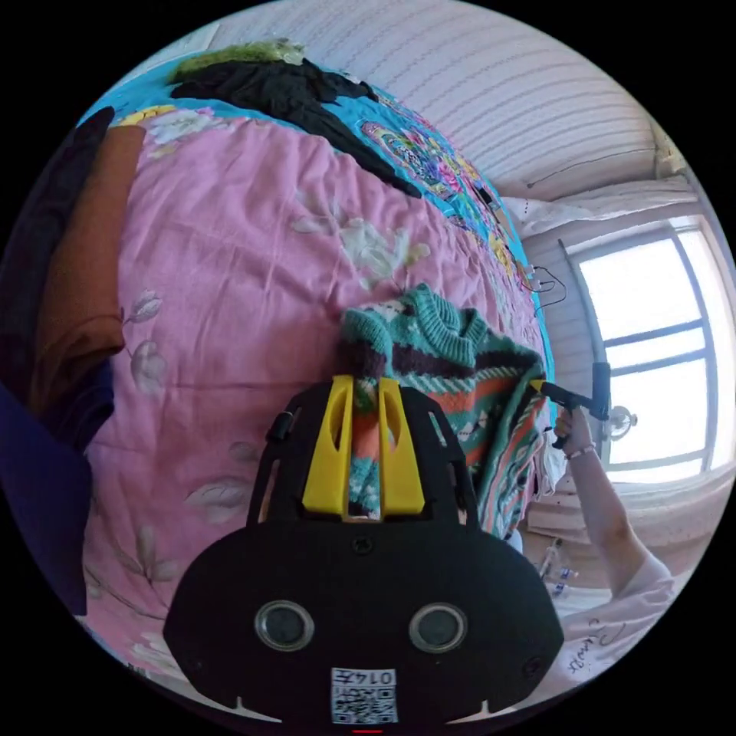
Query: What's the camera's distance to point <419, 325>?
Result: Point <419, 325> sits about 24.5 cm away.
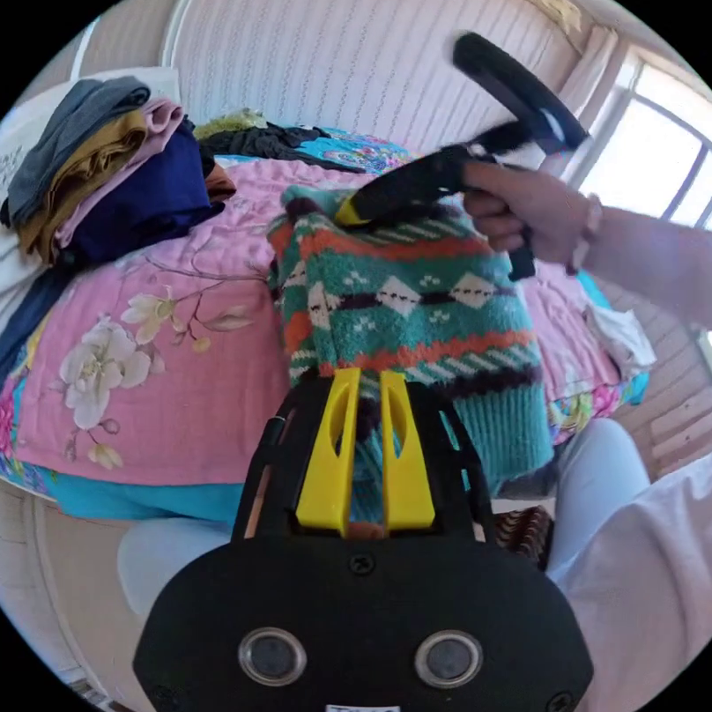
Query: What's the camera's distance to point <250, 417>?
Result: Point <250, 417> sits about 21.2 cm away.
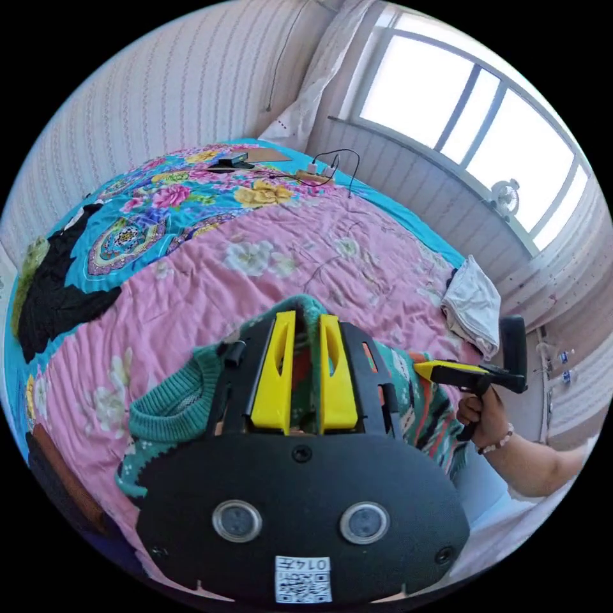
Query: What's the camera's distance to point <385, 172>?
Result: Point <385, 172> sits about 110.4 cm away.
